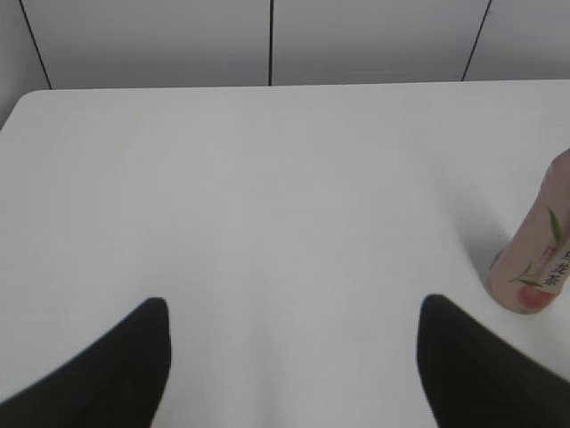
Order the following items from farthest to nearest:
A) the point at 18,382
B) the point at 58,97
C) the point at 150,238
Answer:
the point at 58,97 → the point at 150,238 → the point at 18,382

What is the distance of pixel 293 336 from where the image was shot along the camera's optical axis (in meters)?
0.344

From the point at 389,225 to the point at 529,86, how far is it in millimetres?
397

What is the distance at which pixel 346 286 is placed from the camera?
15.02 inches

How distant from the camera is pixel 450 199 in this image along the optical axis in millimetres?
472

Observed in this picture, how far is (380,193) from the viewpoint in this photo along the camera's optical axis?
472mm

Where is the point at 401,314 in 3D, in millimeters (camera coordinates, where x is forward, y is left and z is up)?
(364, -95, -94)

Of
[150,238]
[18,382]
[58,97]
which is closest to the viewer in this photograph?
[18,382]

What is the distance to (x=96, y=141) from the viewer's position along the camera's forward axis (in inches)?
19.99

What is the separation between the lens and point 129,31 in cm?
60.0

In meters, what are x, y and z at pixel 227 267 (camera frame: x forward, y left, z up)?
(0.388, 0.053, -0.059)

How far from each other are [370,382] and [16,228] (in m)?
0.338

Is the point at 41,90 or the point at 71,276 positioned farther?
the point at 41,90

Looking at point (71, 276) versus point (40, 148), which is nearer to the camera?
point (71, 276)

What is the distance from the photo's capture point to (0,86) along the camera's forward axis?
54.8 cm

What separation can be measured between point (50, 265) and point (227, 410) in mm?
201

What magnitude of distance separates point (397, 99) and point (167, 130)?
318 millimetres

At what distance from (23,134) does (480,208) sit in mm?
517

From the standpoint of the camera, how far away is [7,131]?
511 mm

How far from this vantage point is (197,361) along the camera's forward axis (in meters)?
0.325

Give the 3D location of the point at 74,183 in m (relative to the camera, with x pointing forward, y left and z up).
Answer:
(0.455, 0.220, 0.019)

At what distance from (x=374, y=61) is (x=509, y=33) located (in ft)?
0.666

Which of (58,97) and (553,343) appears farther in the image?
(58,97)
